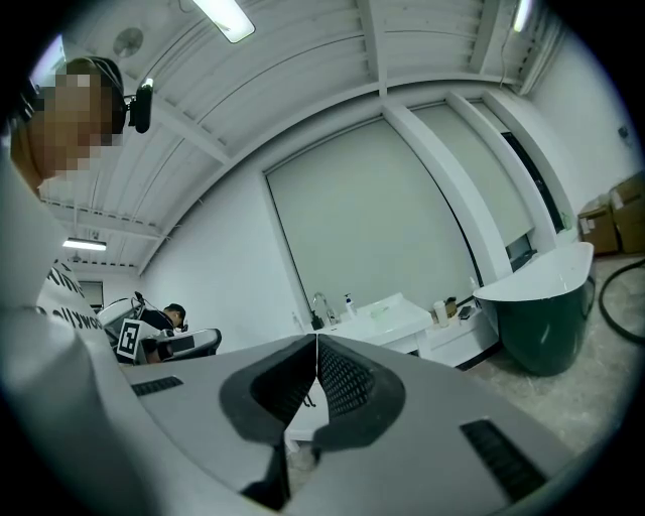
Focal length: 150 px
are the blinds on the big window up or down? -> pulled down
Which is nearest the camera out of the vanity at (388, 316) and point (364, 277)? -> the vanity at (388, 316)
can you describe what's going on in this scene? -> it's a fisheye view of a bright white room with a ribbed ceiling, large covered windows and a sink by the wall. a person in a white top with headgear leans in on the left, and another dark-haired person is further back near some equipment. a dark green tub with a white inside stands on the right, and the grey gripper fills the bottom of the view.
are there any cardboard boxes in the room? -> yes, there are brown cardboard boxes over on the right side.
